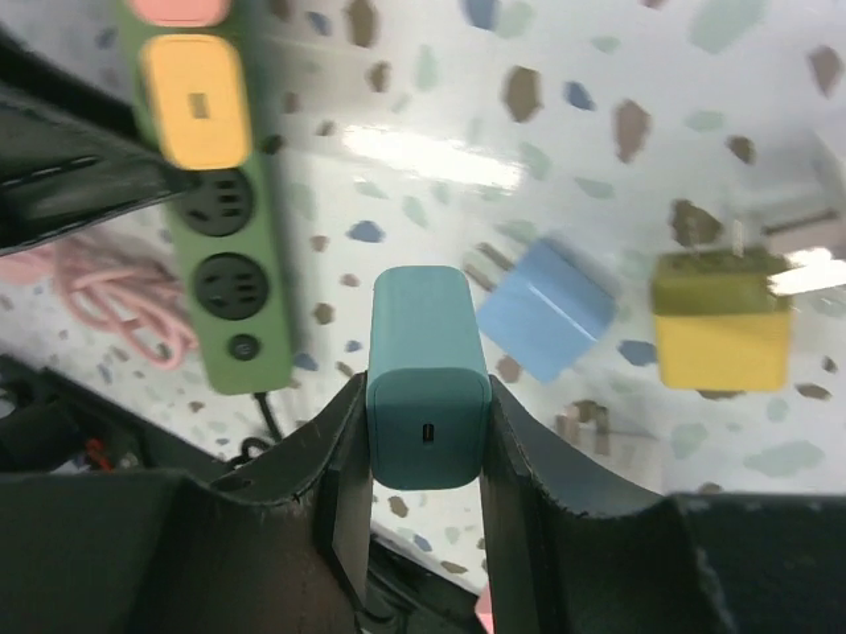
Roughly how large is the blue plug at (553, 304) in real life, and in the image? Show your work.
Physical span ≈ 4.3 cm
Opposite edges: (510, 354), (582, 272)
Span in the image = √((582 − 510)² + (354 − 272)²) = 109 px
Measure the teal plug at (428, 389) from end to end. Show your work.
Physical span ≈ 6.0 cm
Opposite edges: (428, 267), (428, 489)
Span in the image = 489 − 267 = 222 px
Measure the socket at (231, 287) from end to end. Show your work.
Physical span ≈ 3.4 cm
Opposite edges: (193, 287), (267, 287)
Span in the image = 267 − 193 = 74 px
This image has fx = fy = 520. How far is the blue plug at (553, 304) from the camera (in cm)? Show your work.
Distance = focal length × physical span / span in the image = 520 × 4.3 / 109 = 20.5 cm
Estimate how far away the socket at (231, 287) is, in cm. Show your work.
Distance = focal length × physical span / span in the image = 520 × 3.4 / 74 = 23.9 cm
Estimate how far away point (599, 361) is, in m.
0.226
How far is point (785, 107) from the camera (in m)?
0.158
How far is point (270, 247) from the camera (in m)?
0.251
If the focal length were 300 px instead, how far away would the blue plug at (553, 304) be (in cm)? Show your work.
Distance = focal length × physical span / span in the image = 300 × 4.3 / 109 = 11.8 cm
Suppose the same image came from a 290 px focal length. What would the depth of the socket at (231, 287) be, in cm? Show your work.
Distance = focal length × physical span / span in the image = 290 × 3.4 / 74 = 13.3 cm
